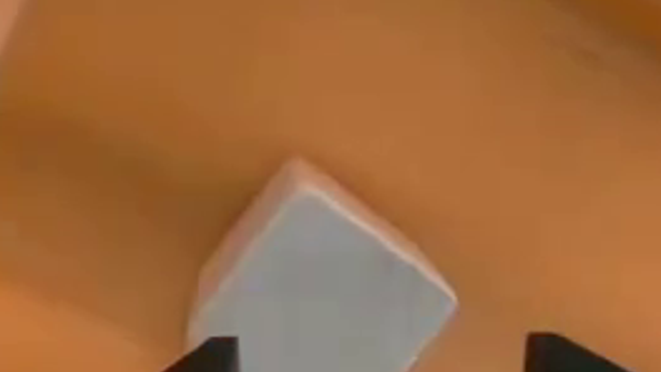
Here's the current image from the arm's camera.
larger camera distance the point at <355, 312> or the point at <647, 54> ... The point at <647, 54>.
larger camera distance the point at <358, 363> or the point at <529, 159> ... The point at <529, 159>.
the point at <491, 237> camera distance ... 154 mm.
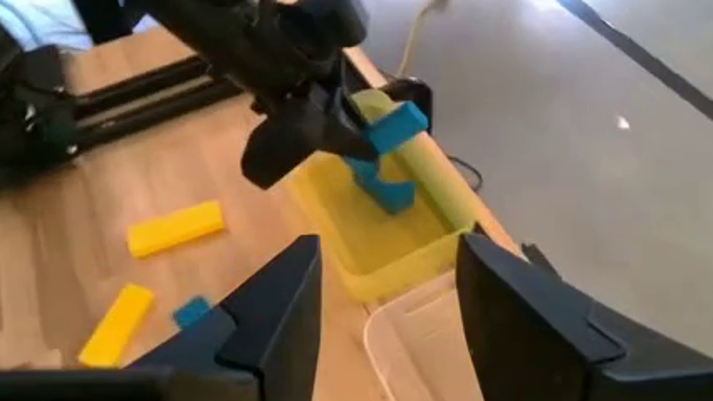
larger camera distance the point at <443, 161> or the point at <57, 74> ... The point at <57, 74>.
larger camera distance the point at <131, 262> or the point at <480, 376> ... The point at <131, 262>.
the point at <549, 72> camera distance ... 1928 mm.
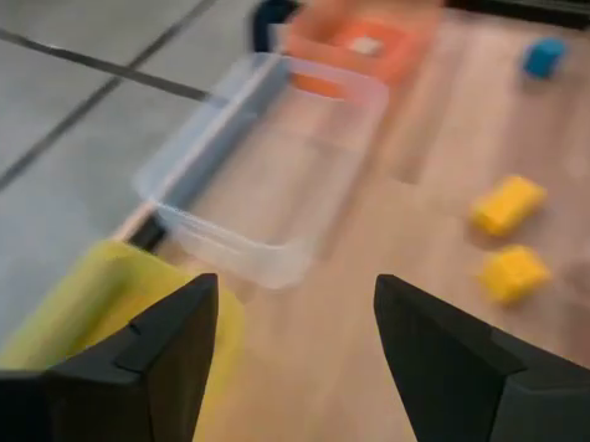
larger camera distance the point at <81, 61> or the point at <177, 262> ... The point at <81, 61>.
larger camera distance the point at <544, 142> or the point at <496, 320> ... The point at <544, 142>.
the point at <476, 225> camera distance ... 363 mm.
